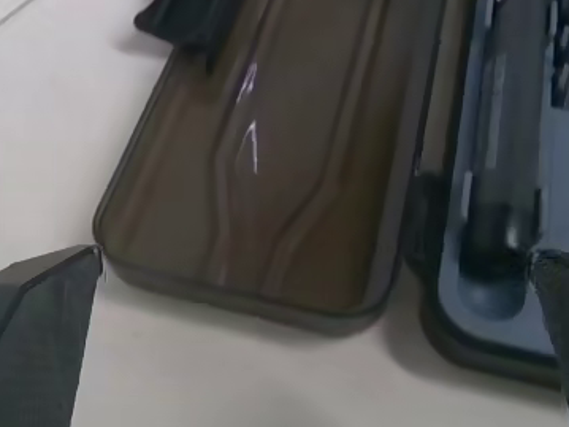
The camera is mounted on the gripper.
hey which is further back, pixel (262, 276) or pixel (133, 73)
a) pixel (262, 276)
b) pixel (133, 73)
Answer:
b)
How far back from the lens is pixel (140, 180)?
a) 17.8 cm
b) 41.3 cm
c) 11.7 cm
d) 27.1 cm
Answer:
a)
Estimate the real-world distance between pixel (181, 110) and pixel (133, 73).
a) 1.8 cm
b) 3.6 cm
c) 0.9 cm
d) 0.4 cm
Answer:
b)
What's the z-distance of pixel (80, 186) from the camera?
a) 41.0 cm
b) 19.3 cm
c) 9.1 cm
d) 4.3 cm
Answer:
b)
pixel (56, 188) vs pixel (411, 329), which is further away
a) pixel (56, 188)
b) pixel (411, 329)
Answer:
a)
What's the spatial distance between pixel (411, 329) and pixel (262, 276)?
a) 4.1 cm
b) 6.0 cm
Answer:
a)
